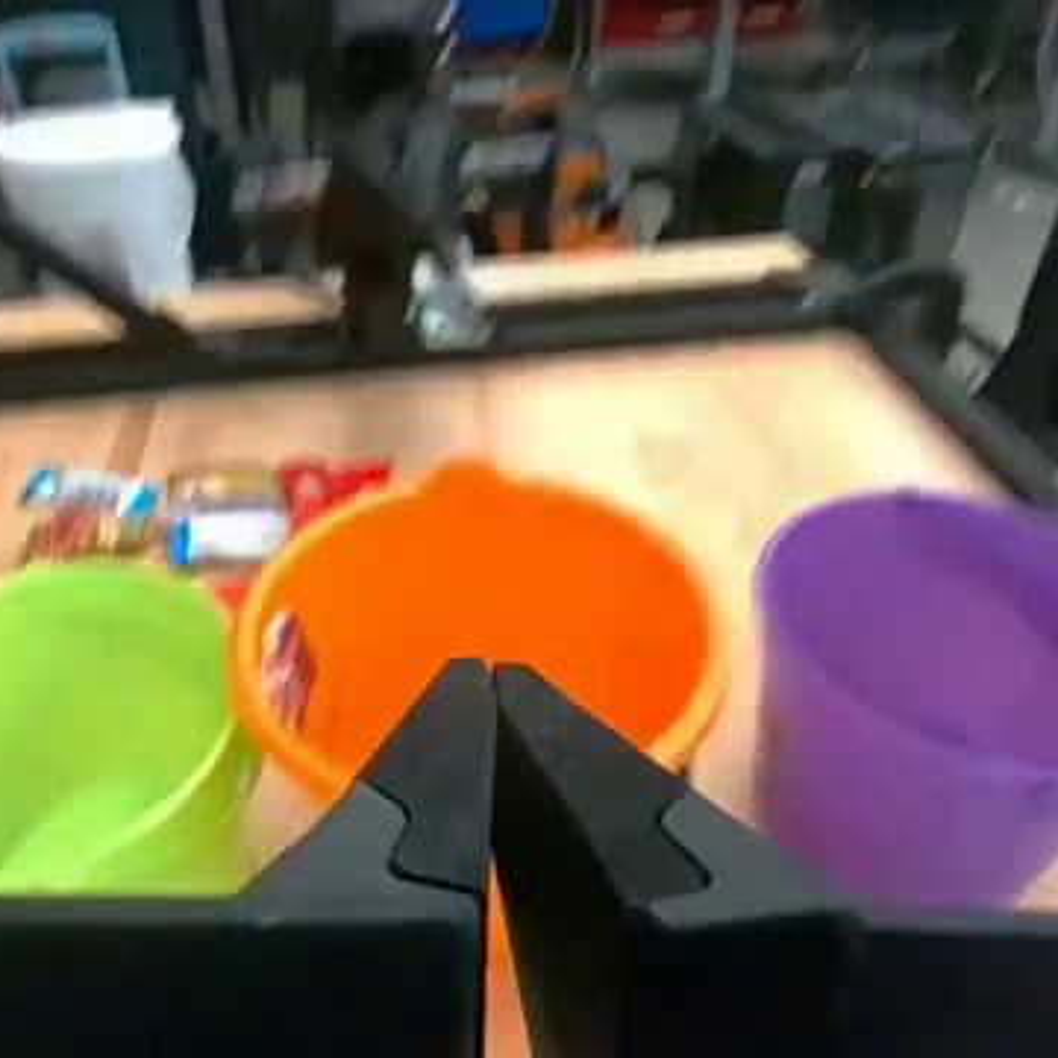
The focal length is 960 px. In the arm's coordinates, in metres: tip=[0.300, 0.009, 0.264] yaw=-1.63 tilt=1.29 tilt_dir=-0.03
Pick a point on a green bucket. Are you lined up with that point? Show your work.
Green bucket: pixel (39, 762)
Where the gripper would land if lowered vertically: below the image
Error right in the image ≈ -0.196 m
Error up in the image ≈ 0.196 m
Image right, in the arm's axes = (cos(yaw), sin(yaw)) = (cos(-1.63), sin(-1.63)) = (-0.059, -0.998)
Image up, in the arm's axes = (-sin(yaw), cos(yaw)) = (0.998, -0.059)
Move = error right * image right + error up * image up = -0.196 * (-0.059, -0.998) + 0.196 * (0.998, -0.059) = (0.207, 0.184) m
Target = tip + move = (0.300, 0.009) + (0.207, 0.184) = (0.507, 0.193) m
Length of the move = sqrt(0.207^2 + 0.184^2) = 0.277 m
Lined up (within 0.02 m)? 0.277 >= 0.02, so no
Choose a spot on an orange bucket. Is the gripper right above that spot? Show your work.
Orange bucket: pixel (492, 568)
Where the gripper would land if lowered vertically: below the image
Error right in the image ≈ 0.007 m
Error up in the image ≈ 0.235 m
Image right, in the arm's axes = (cos(yaw), sin(yaw)) = (cos(-1.63), sin(-1.63)) = (-0.059, -0.998)
Image up, in the arm's axes = (-sin(yaw), cos(yaw)) = (0.998, -0.059)
Move = error right * image right + error up * image up = 0.007 * (-0.059, -0.998) + 0.235 * (0.998, -0.059) = (0.234, -0.021) m
Target = tip + move = (0.300, 0.009) + (0.234, -0.021) = (0.534, -0.012) m
Length of the move = sqrt(0.234^2 + (-0.021)^2) = 0.235 m
Lined up (within 0.02 m)? 0.235 >= 0.02, so no
